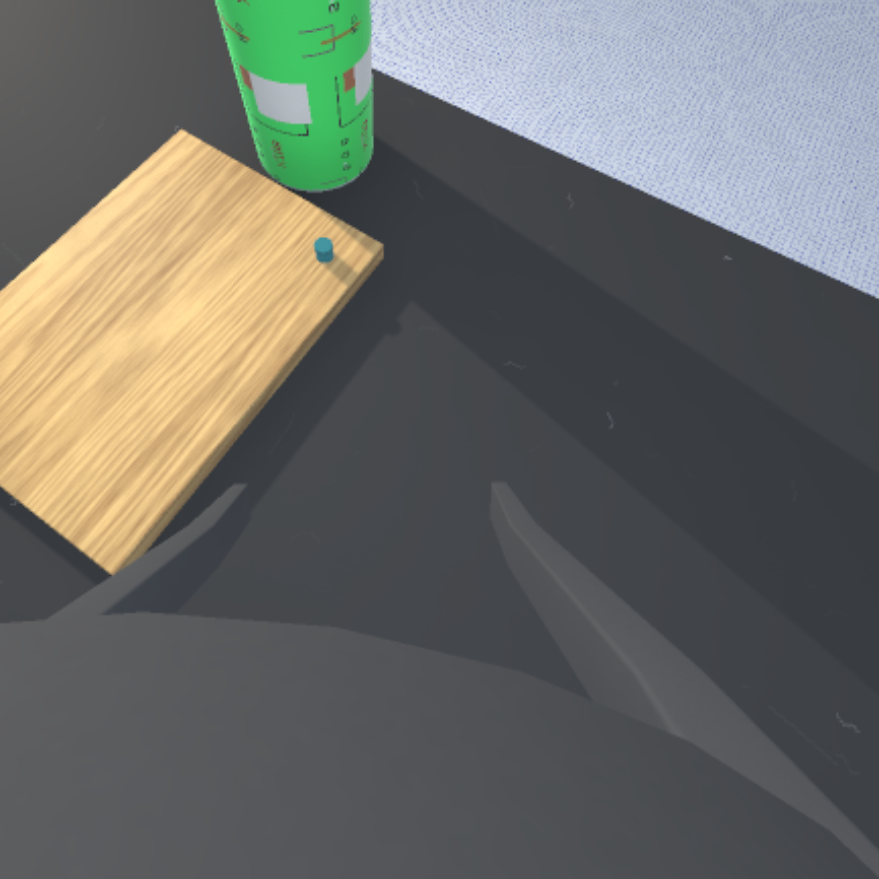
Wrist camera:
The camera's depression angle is 73°.
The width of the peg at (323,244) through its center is 0.7 cm.
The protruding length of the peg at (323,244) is 0.7 cm.
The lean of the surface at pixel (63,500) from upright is 90°.
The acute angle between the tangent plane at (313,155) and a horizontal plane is 90°.
